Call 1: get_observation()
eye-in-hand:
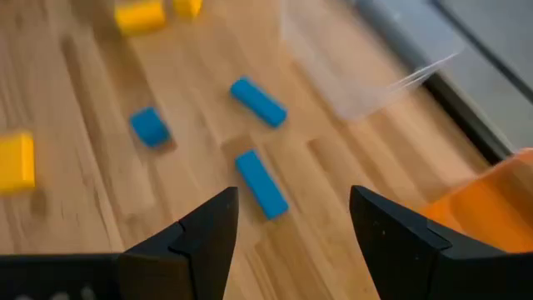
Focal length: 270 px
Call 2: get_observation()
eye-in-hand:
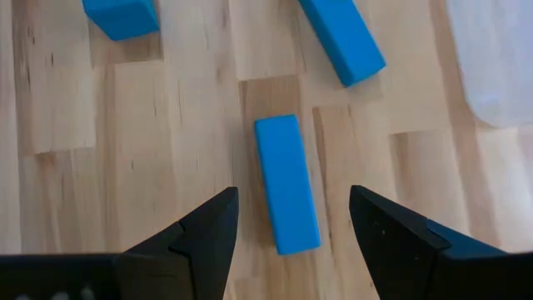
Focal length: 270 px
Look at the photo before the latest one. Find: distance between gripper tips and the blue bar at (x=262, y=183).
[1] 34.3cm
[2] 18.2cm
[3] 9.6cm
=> 2
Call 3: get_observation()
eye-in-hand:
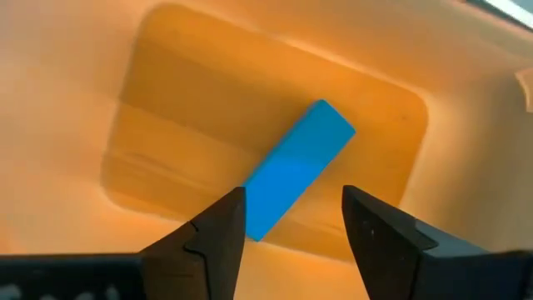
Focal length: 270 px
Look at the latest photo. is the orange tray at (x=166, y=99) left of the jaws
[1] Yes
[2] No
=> 1
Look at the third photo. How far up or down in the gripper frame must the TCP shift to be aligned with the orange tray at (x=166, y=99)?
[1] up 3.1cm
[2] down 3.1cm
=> 1
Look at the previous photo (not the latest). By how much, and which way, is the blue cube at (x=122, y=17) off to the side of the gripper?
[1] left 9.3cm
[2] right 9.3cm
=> 1
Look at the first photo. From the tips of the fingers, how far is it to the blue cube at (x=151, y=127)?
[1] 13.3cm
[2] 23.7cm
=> 2
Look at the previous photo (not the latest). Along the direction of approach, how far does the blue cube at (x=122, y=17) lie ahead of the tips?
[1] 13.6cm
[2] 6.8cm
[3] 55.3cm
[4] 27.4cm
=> 2
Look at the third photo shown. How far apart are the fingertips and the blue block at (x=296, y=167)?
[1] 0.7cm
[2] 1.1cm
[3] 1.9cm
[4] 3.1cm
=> 4
